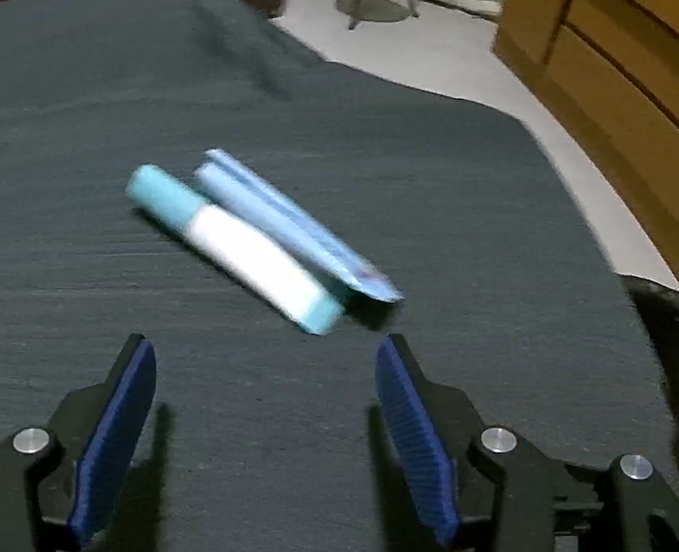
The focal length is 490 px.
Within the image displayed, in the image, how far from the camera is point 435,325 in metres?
0.161

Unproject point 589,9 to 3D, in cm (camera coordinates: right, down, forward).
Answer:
(69.6, -67.0, 103.8)

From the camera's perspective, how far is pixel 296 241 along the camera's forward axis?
0.528ft

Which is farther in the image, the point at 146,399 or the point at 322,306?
the point at 322,306

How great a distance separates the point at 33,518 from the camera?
0.177 feet

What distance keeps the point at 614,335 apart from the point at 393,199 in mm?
103

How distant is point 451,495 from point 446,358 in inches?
3.30

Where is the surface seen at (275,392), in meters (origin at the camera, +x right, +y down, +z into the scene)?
(-0.018, 0.034, 0.140)

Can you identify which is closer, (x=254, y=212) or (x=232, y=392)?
(x=232, y=392)

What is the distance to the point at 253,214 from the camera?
0.165 metres

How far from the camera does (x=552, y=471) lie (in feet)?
0.261

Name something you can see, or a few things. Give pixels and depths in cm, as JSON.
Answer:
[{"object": "white tube", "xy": [232, 258], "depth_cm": 15.9}, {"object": "flat pale-blue wrapper", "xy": [296, 234], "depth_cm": 16.1}]

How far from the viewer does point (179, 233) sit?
0.165 m

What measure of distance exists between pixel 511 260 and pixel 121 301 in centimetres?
14.2

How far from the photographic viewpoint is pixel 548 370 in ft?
0.503

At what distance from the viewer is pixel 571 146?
1249 mm

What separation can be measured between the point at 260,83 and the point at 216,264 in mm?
160

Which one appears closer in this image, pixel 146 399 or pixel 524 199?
pixel 146 399
